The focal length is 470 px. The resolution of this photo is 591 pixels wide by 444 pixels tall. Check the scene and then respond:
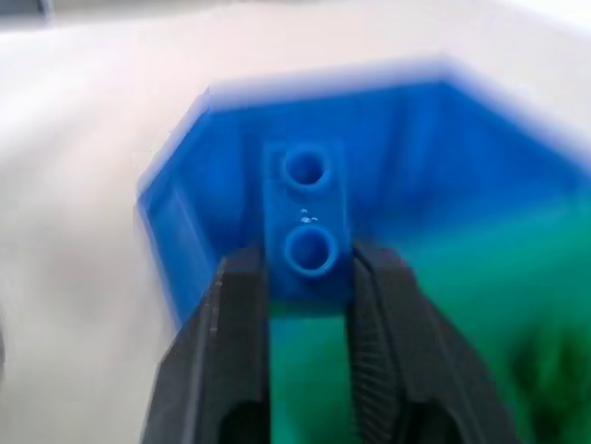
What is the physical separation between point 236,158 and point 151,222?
2.09 inches

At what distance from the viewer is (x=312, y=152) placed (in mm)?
97

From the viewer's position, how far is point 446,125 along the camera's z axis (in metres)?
0.271

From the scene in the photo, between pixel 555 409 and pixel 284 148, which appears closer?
pixel 284 148

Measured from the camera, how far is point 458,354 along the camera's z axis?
65 mm

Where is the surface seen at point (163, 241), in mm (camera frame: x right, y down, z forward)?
(-57, 8, 202)

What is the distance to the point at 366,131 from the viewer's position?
26.4 cm

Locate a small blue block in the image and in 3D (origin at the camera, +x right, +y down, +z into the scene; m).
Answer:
(308, 223), at (0.002, 0.000, 0.090)

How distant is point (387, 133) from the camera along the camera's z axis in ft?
0.890

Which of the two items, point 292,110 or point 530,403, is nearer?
point 530,403

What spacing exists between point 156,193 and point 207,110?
0.149 ft

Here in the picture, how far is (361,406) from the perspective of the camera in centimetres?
7.3

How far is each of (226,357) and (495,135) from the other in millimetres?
223

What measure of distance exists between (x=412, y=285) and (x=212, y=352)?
3.3 cm

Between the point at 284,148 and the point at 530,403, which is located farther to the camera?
the point at 530,403

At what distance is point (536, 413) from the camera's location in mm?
173

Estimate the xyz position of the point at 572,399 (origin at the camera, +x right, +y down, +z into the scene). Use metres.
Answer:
(0.102, 0.066, 0.176)

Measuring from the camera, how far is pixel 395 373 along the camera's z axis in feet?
0.204
